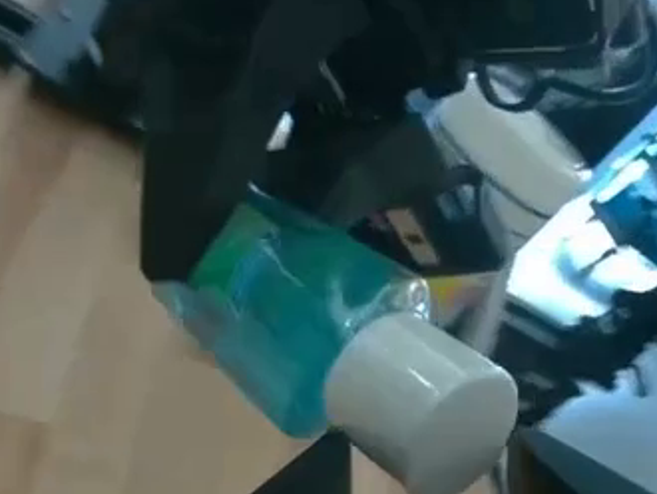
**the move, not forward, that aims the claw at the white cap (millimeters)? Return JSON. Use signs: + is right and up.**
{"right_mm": -3, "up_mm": 10}

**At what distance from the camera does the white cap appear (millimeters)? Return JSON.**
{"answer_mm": 101}

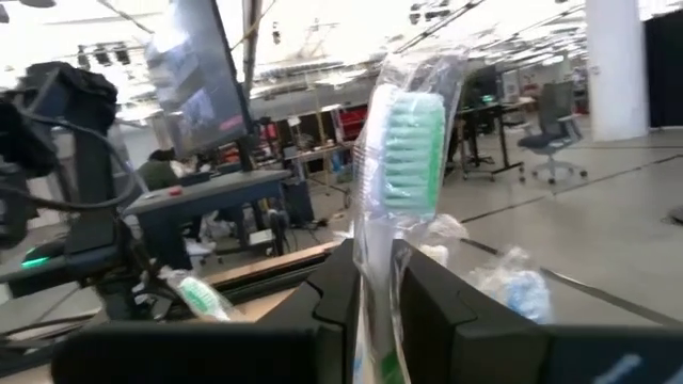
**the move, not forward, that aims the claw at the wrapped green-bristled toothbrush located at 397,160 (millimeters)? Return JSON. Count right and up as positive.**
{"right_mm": 5, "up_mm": 31}

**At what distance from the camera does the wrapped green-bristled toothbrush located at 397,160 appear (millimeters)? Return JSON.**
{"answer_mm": 94}

